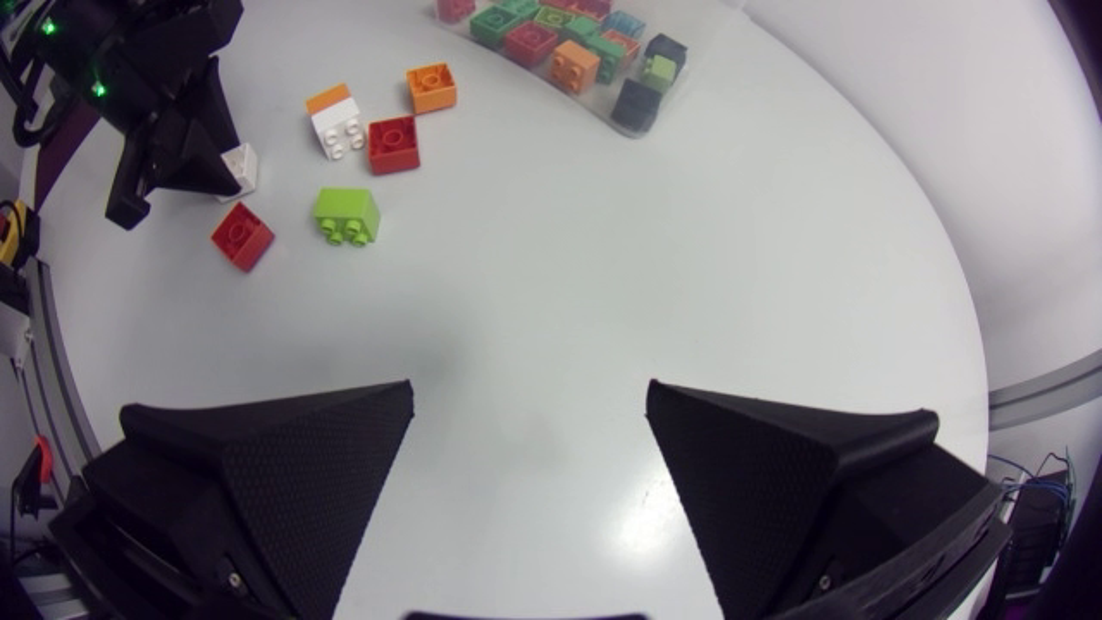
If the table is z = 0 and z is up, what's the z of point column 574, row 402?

approximately 0.0 in

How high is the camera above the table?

approximately 8.4 in

